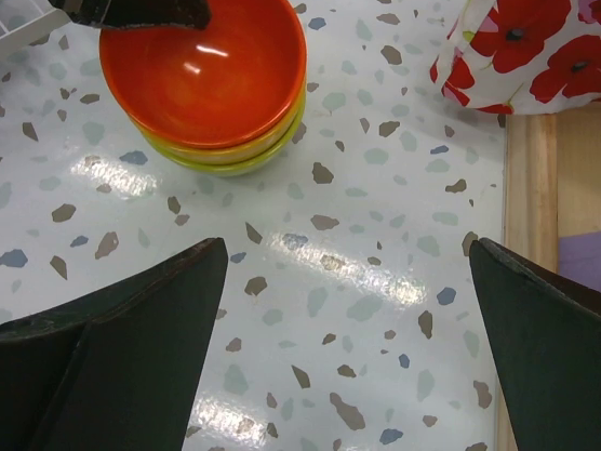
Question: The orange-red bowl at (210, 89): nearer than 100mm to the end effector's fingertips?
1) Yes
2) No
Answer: 2

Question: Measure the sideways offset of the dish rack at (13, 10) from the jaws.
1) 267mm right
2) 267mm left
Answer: 2

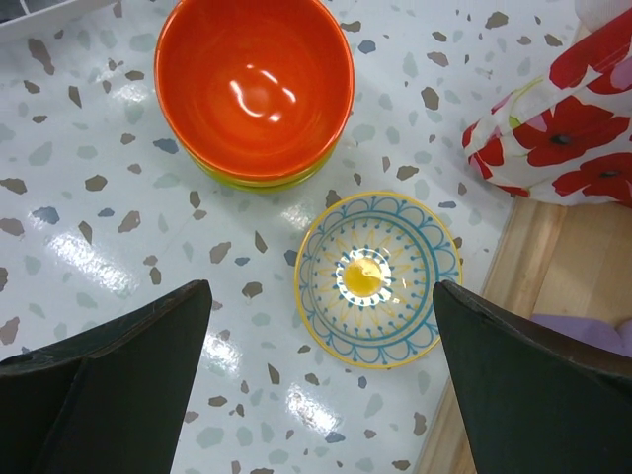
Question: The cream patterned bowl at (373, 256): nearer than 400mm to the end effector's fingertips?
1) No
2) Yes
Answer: 2

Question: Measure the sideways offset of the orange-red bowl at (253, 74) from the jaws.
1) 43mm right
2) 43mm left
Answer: 2

